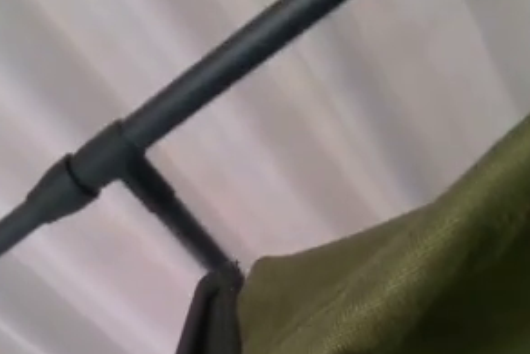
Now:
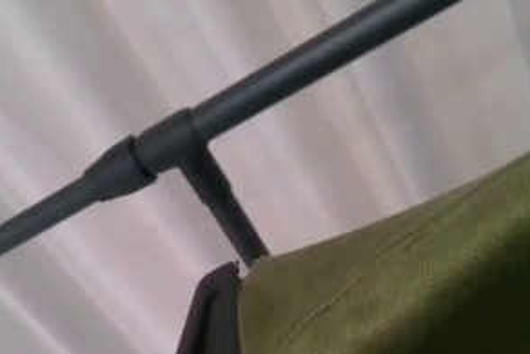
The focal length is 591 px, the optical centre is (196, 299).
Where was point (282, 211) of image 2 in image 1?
[253, 200]
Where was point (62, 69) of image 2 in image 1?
[11, 85]
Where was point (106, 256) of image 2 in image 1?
[82, 265]
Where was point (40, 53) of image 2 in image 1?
out of view
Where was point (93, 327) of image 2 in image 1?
[80, 336]
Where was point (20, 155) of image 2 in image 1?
out of view
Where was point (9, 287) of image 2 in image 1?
out of view
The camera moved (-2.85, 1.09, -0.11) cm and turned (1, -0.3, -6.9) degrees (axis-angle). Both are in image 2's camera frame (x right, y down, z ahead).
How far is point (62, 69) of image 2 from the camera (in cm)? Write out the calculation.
In image 1: (11, 85)
Lens distortion: small
With the camera's turn undone = (11, 85) rotated by (-1, 0.3, 6.9) degrees = (42, 77)
Disparity in x = 42 − 62 = -20 px
Pixels from centre = 42 − 196 = -154 px
Depth = (focal length × move right − pixels from centre × move ahead) / disparity = (591 × (-2.85) − (-154) × (-0.11)) / (-20) = (-1684.35 − 16.94) / (-20) = -1701.29 / (-20) = 85.1 cm
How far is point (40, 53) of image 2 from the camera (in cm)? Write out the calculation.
In image 1: out of view, so can't triangulate
Depth ≈ 83.3 cm
